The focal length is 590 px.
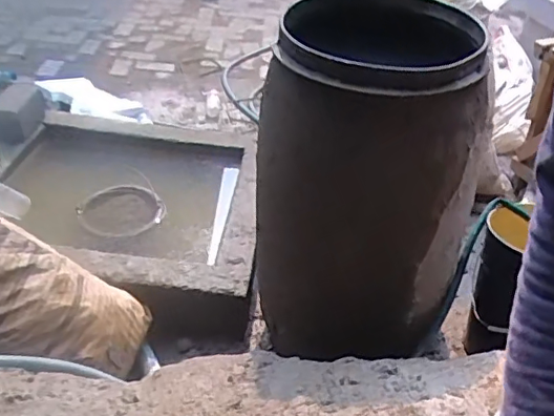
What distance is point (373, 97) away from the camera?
1048mm

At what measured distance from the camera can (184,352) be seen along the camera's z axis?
163.1cm

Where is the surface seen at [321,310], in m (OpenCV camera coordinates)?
(0.100, 0.227, 1.305)

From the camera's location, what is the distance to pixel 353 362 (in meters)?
1.084

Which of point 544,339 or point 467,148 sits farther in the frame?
point 467,148

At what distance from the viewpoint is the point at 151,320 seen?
1557 mm

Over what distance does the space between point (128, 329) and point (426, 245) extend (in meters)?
0.747

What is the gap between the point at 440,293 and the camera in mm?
1328

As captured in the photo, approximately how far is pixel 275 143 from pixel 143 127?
3.842 feet

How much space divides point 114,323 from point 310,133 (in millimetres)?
661

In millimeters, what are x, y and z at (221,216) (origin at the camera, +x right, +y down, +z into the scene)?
(-168, 27, 1843)

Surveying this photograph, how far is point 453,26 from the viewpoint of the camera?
1131 mm

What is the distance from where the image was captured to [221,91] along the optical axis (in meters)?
2.915

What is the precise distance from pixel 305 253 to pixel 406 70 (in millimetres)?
467

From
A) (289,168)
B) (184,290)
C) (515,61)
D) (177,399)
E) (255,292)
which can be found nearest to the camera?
(177,399)

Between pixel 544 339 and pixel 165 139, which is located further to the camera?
pixel 165 139

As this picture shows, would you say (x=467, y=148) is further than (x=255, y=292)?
No

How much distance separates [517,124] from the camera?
7.266 ft

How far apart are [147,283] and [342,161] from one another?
2.250ft

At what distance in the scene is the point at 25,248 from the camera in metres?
1.312

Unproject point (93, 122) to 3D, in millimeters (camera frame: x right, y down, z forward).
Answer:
(-654, -308, 2191)

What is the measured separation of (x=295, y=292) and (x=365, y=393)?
0.393 m

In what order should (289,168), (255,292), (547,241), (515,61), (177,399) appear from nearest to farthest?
(547,241) → (177,399) → (289,168) → (255,292) → (515,61)
